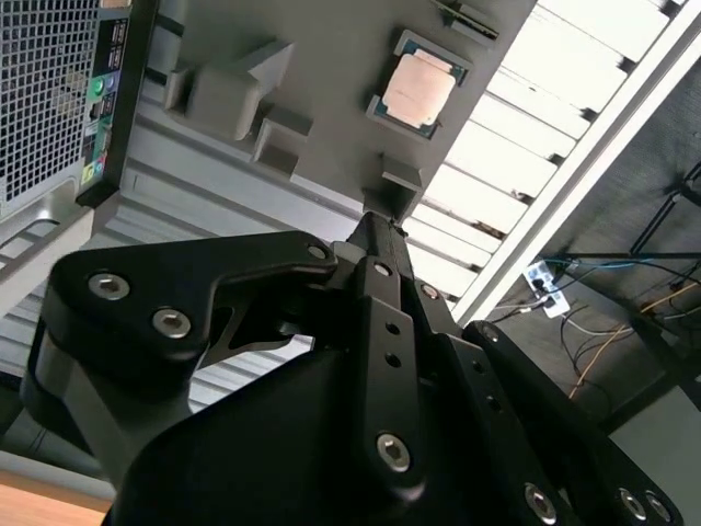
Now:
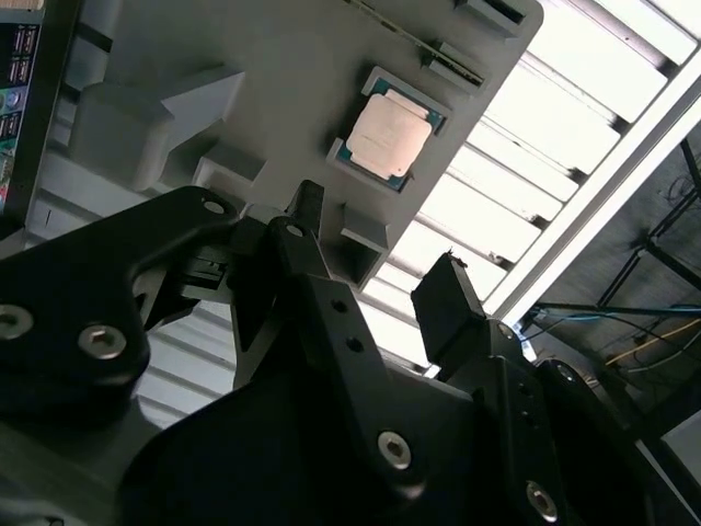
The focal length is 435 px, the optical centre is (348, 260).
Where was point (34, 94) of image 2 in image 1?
[124, 78]
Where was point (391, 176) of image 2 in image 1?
[422, 125]
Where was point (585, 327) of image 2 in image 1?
[618, 275]
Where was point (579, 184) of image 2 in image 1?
[591, 122]
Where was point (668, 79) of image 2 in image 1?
[670, 18]
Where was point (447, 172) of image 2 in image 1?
[470, 119]
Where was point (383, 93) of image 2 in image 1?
[412, 53]
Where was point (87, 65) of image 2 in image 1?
[163, 49]
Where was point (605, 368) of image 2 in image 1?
[640, 316]
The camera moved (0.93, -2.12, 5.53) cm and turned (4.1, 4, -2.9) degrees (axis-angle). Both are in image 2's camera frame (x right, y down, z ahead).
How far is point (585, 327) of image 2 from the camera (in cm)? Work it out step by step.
Match in image 1: (618, 275)
Lens distortion: small
With the camera's turn undone = (618, 275) rotated by (-4.1, -4, 2.9) degrees = (577, 318)
Parallax in y = 318 - 327 = -9 px, too small to triangulate
Estimated depth ≈ 133.6 cm
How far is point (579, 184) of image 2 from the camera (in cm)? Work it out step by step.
Match in image 1: (591, 122)
Lens distortion: small
With the camera's turn undone = (591, 122) rotated by (-4.1, -4, 2.9) degrees = (554, 171)
Parallax in x = 554 - 579 = -25 px
Pixels from centre = 554 - 348 = 206 px
Depth = (focal length × move right - pixels from centre × move ahead) / parallax = (435 × 0.93 - 206 × 5.53) / (-25) = (404.55 - 1139.18) / (-25) = -734.63 / (-25) = 29.4 cm
